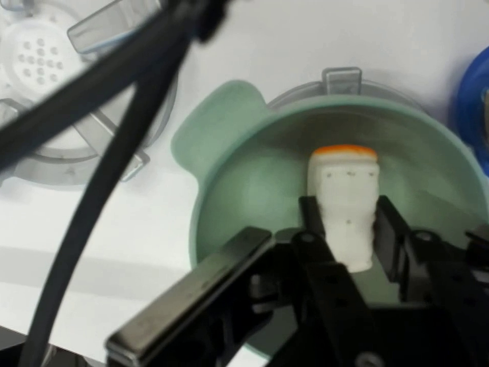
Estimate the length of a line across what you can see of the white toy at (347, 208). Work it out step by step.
True size ≈ 2.5 cm
Edges: (317, 208), (376, 209)
Size in the image = √((376 - 317)² + (209 - 208)²) = 59 px
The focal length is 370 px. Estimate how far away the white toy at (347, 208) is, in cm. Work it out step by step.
Depth = focal length × true size / size in the image = 370 × 2.5 / 59 = 15.7 cm
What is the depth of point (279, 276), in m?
0.122
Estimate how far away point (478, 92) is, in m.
0.181
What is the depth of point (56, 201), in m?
0.218
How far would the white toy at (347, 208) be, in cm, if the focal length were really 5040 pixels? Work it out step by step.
Depth = focal length × true size / size in the image = 5040 × 2.5 / 59 = 213.6 cm
